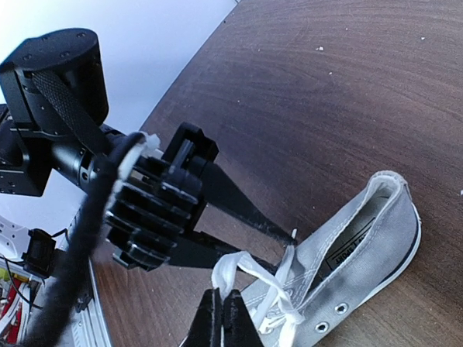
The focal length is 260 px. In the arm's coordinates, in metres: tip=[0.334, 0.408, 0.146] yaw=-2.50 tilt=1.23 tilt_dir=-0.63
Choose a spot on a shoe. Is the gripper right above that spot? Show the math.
Shoe: pixel (367, 244)
Where the gripper would land: (288, 309)
Error right in the picture ≈ 0.047 m
Error up in the picture ≈ 0.028 m
Picture right, in the arm's axes = (cos(yaw), sin(yaw)) = (cos(-2.50), sin(-2.50)) = (-0.801, -0.598)
Picture up, in the arm's axes = (-sin(yaw), cos(yaw)) = (0.598, -0.801)
Move = error right · picture right + error up · picture up = 0.047 · (-0.801, -0.598) + 0.028 · (0.598, -0.801) = (-0.021, -0.051) m
New position = tip + move = (0.334, 0.408) + (-0.021, -0.051) = (0.313, 0.357) m
Length of the move = √((-0.021)² + (-0.051)²) = 0.055 m
Lined up (within 0.02 m)? 0.055 ≥ 0.02, so no
